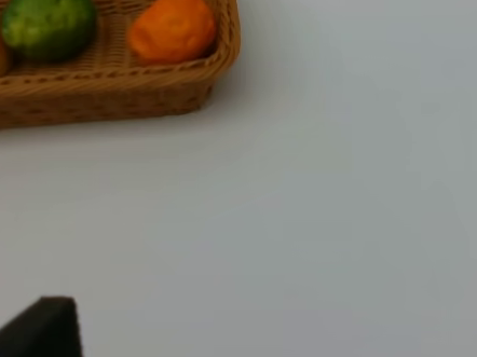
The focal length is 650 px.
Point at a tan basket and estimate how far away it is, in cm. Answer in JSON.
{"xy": [104, 84], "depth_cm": 48.6}
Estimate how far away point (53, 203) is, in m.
0.49
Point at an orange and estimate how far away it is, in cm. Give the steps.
Position in the image: (173, 30)
Edge pixels: (142, 61), (205, 3)
Size in pixels = sqrt((205 - 142)**2 + (61 - 3)**2) = 86 px
Real size ~ 7.0 cm
Depth = focal length * real size / size in pixels = 650 * 7.0 / 86 = 52.9 cm
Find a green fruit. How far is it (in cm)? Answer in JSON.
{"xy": [49, 18], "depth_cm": 55.2}
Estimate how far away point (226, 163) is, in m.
0.52
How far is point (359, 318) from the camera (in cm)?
41.8
